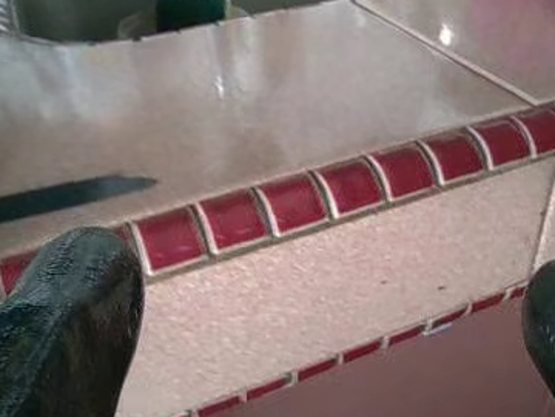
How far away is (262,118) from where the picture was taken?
230 mm

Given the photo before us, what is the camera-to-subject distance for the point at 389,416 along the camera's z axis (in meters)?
0.37

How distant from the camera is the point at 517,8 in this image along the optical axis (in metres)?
0.30

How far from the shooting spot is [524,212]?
0.735ft

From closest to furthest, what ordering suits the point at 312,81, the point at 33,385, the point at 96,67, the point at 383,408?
the point at 33,385
the point at 312,81
the point at 96,67
the point at 383,408

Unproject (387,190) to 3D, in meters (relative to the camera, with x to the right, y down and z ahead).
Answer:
(0.035, -0.005, 0.196)

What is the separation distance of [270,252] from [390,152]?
54 millimetres

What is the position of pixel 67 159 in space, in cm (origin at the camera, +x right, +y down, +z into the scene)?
(-7.2, -1.6, 21.6)

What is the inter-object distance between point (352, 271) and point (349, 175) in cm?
3.2

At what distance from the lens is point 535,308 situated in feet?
0.32

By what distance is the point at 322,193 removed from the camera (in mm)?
193

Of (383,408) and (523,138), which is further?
(383,408)

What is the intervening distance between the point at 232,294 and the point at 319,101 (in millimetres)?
87

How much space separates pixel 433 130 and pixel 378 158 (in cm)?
2.6

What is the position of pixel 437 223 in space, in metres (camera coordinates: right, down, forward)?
(0.054, 0.005, 0.208)

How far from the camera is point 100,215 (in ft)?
0.62

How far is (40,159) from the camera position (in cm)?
21.7

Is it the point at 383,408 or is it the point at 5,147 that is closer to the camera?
the point at 5,147

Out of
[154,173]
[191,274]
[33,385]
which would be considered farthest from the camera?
[154,173]

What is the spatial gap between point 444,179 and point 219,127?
0.08 metres

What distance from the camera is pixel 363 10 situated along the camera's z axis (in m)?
0.32

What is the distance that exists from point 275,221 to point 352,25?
14.9 cm

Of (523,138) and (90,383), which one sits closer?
(90,383)
